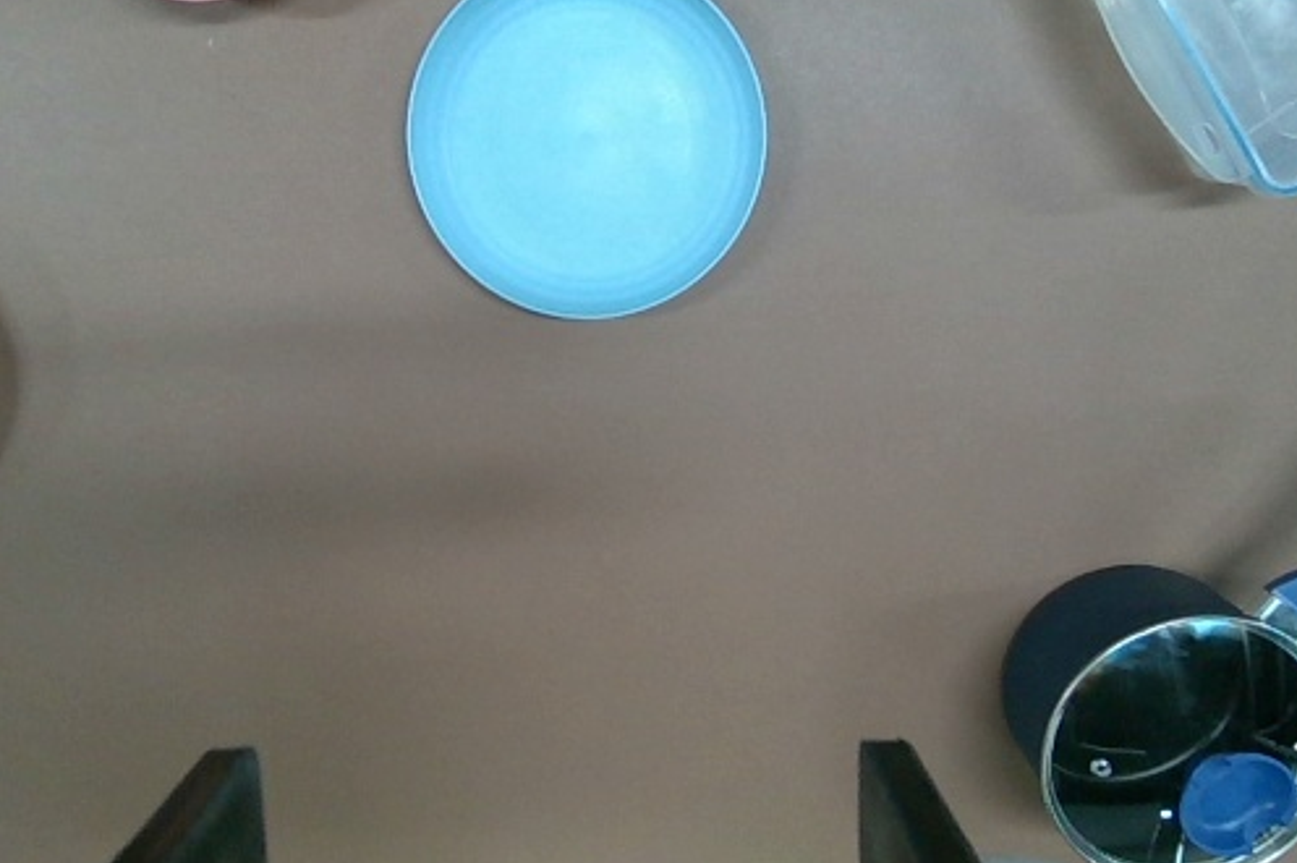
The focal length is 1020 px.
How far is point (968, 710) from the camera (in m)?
0.649
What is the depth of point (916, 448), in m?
0.614
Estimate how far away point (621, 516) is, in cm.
62.6
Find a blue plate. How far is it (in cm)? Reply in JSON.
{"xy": [587, 98], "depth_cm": 57.3}
